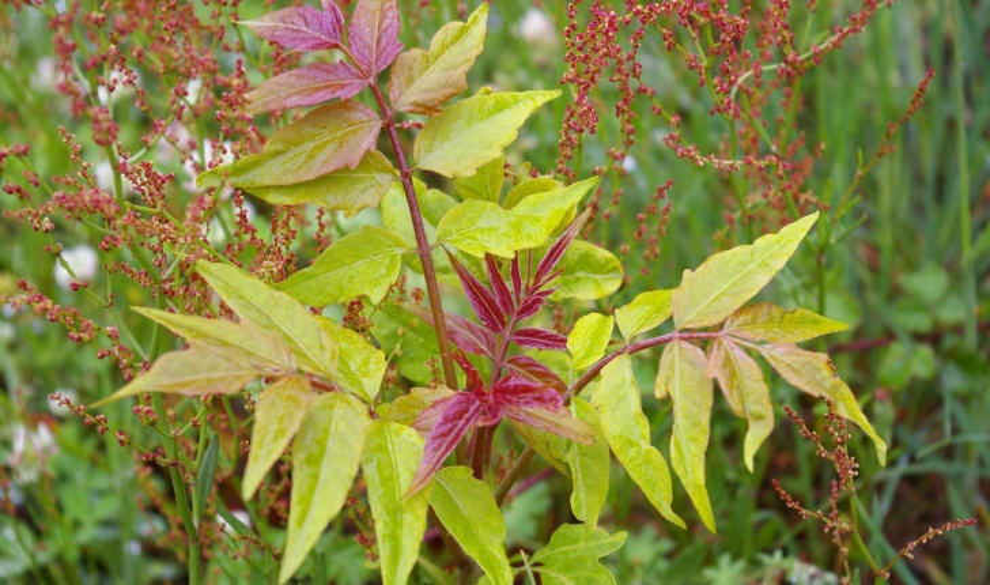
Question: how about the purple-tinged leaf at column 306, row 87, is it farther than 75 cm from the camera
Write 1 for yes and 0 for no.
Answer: 0

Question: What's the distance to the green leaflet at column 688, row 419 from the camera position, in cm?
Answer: 43.1 cm

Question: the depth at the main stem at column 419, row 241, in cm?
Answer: 49.3 cm

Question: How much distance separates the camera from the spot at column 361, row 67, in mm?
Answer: 488 mm

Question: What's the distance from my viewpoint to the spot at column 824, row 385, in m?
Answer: 0.437 m

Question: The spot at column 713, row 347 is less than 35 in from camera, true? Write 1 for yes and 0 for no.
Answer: 1

